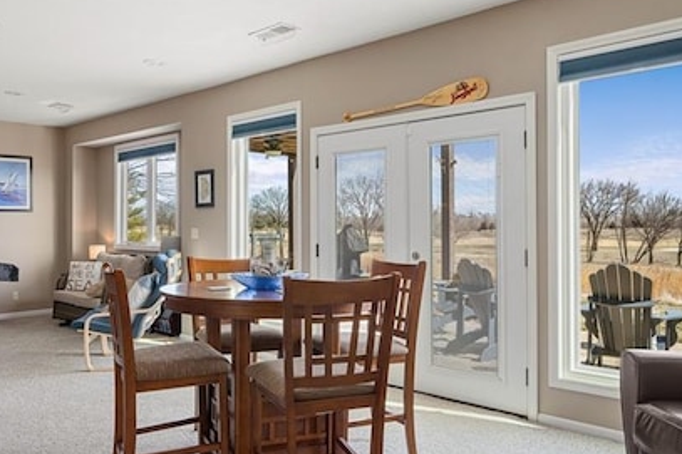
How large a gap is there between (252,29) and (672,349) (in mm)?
3234

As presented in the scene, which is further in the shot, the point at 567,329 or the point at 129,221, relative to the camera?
the point at 129,221

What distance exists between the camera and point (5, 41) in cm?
417

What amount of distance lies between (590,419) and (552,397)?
225 millimetres

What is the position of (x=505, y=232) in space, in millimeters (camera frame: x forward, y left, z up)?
(3800, -989, -30)

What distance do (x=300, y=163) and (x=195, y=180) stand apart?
1583 millimetres

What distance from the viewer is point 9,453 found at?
2.96m

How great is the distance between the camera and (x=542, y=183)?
3.63 meters

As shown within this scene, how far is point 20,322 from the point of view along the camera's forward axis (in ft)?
22.9

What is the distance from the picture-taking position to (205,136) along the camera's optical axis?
584cm

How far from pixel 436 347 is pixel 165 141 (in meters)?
4.24

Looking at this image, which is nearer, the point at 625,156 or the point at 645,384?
the point at 645,384

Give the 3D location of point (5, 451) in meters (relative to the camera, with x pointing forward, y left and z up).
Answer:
(2.99, 1.72, -1.15)

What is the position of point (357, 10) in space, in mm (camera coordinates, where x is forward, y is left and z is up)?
(3807, -97, 1349)

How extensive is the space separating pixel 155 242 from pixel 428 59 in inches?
170

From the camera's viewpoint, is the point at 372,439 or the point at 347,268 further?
the point at 347,268

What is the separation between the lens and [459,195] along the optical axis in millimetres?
4006

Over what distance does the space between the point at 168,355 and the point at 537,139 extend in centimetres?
242

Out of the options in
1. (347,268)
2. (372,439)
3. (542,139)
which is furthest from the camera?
(347,268)

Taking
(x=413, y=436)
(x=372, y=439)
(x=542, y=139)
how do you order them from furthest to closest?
(x=542, y=139) > (x=413, y=436) > (x=372, y=439)

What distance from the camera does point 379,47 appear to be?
4.41m

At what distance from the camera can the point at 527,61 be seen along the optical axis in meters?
3.68

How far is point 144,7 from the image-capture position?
3.64m
